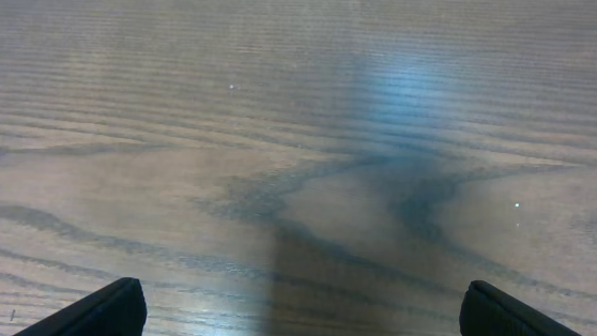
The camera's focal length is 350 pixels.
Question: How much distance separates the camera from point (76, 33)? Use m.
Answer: ~0.275m

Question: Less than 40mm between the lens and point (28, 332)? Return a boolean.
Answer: false

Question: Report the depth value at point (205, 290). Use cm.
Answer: ~19.4cm

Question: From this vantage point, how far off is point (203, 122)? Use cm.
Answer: ~23.5cm

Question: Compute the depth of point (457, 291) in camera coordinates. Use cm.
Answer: ~18.4cm

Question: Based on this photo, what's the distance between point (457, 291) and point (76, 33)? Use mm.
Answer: ~326mm

